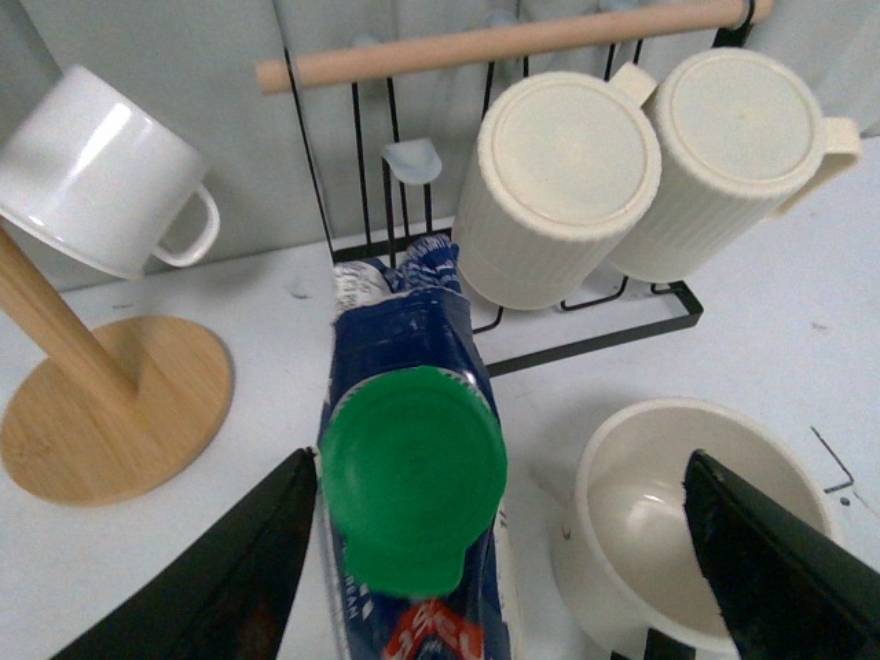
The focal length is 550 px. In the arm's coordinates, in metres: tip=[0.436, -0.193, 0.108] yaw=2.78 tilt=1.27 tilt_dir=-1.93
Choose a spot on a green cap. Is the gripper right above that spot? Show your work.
Green cap: at (413, 495)
Going straight down, the gripper lands at: (487, 454)
Error right in the picture ≈ -0.013 m
Error up in the picture ≈ -0.016 m
Picture right, in the arm's axes = (cos(yaw), sin(yaw)) = (cos(2.78), sin(2.78)) = (-0.935, 0.354)
Picture up, in the arm's axes = (-sin(yaw), cos(yaw)) = (-0.354, -0.935)
Move = error right × picture right + error up × picture up = -0.013 × (-0.935, 0.354) + (-0.016) × (-0.354, -0.935) = (0.018, 0.010) m
New position = tip + move = (0.436, -0.193) + (0.018, 0.010) = (0.454, -0.183) m
Distance to move = √(0.018² + 0.010²) = 0.021 m
Lined up (within 0.02 m)? 0.021 ≥ 0.02, so no
